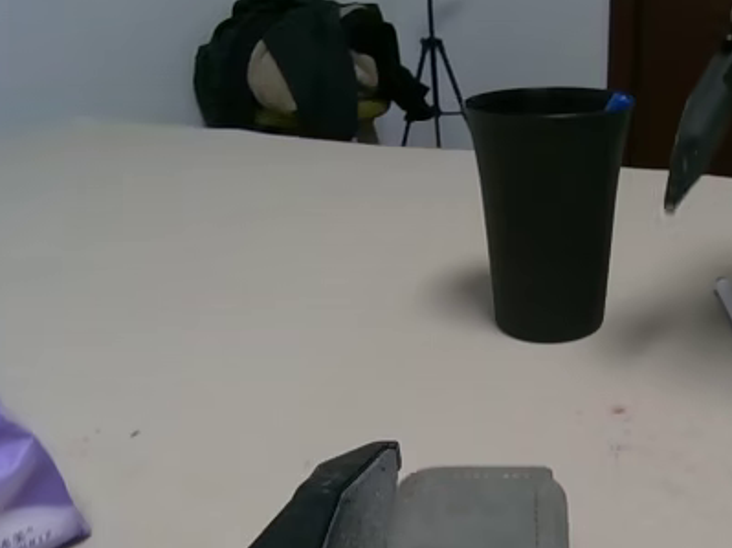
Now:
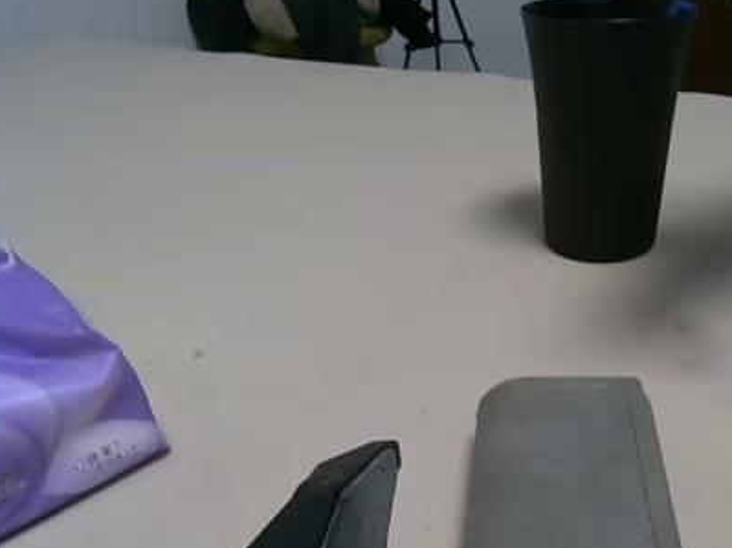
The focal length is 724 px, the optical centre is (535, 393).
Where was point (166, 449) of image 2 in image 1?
[84, 534]
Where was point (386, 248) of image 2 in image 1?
[338, 326]
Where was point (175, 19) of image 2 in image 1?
[182, 96]
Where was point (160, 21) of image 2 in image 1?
[167, 95]
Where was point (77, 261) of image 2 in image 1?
[35, 337]
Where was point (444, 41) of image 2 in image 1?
[443, 113]
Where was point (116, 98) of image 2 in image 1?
[105, 173]
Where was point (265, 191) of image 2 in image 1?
[230, 268]
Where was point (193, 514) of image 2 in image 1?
out of view
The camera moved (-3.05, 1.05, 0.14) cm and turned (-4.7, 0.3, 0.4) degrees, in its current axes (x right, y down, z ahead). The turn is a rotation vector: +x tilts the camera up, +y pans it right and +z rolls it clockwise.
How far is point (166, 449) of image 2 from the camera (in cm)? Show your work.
Same point in image 1: (84, 534)
Lens distortion: small
Without the rotation = (84, 534) rotated by (4.7, -0.3, -0.4) degrees = (85, 477)
Parallax in x = 85 - 166 = -81 px
Pixels from centre = 85 - 535 = -450 px
Depth = (focal length * move right - pixels from centre * move ahead) / parallax = (724 * (-3.05) - (-450) * 0.14) / (-81) = (-2208.2 - (-63)) / (-81) = -2145.2 / (-81) = 26.5 cm
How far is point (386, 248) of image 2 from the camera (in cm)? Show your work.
Same point in image 1: (338, 326)
Lens distortion: small
Without the rotation = (338, 326) rotated by (4.7, -0.3, -0.4) degrees = (331, 267)
Parallax in x = 331 - 386 = -55 px
Pixels from centre = 331 - 535 = -204 px
Depth = (focal length * move right - pixels from centre * move ahead) / parallax = (724 * (-3.05) - (-204) * 0.14) / (-55) = (-2208.2 - (-28.56)) / (-55) = -2179.64 / (-55) = 39.6 cm
